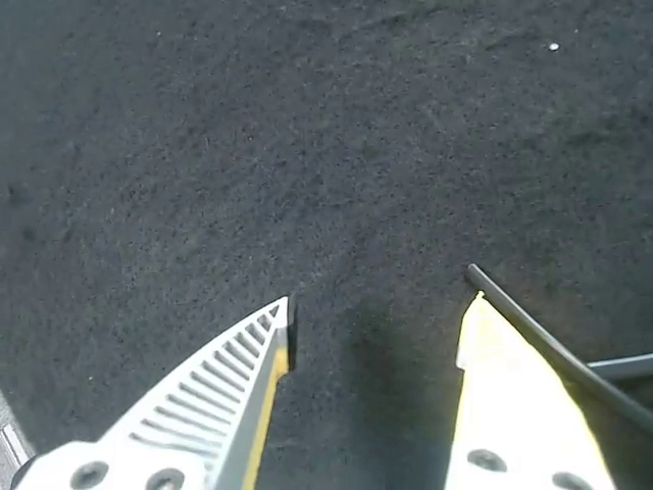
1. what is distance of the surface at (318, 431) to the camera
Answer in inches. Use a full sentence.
The camera sees the surface at (318, 431) at a depth of 5 inches.
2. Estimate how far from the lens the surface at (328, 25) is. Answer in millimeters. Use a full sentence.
From the viewpoint of this photo, the surface at (328, 25) is 154 millimeters away.
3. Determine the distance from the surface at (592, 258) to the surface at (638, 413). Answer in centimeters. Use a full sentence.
The Euclidean distance from the surface at (592, 258) to the surface at (638, 413) measures 4 centimeters.
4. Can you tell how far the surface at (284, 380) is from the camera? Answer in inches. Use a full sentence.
The z-distance from the camera to the surface at (284, 380) is 6 inches.
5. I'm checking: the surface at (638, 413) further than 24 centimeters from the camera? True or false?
false
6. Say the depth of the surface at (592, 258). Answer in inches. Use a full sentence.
In this image, the depth of the surface at (592, 258) is roughly 5 inches.
